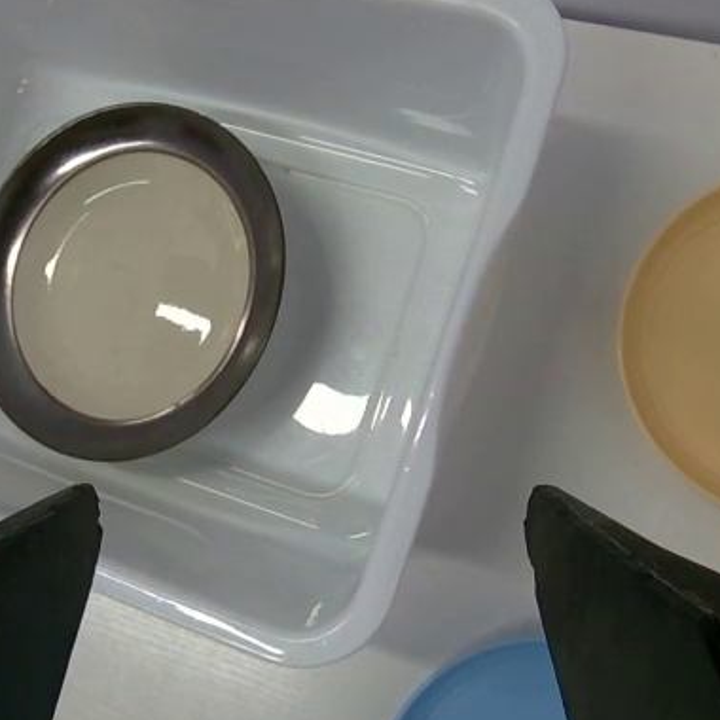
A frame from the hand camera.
The distance between the lens and the metal plate located at 127,279 is 48.7 cm.
I need to move sideways to line up with the metal plate located at 127,279, and the move is 13.3 cm to the left.
